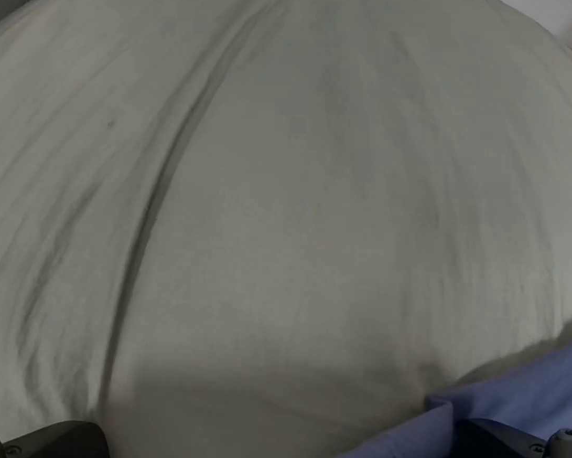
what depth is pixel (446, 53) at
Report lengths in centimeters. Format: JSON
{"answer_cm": 16.7}
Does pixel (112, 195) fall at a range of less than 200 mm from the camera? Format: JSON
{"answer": true}
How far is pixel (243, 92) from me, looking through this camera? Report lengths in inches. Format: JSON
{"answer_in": 4.6}
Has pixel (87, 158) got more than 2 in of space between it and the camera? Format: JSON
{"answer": true}
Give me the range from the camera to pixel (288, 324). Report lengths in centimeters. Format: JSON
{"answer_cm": 7.7}
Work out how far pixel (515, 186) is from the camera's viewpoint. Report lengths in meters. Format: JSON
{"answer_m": 0.108}
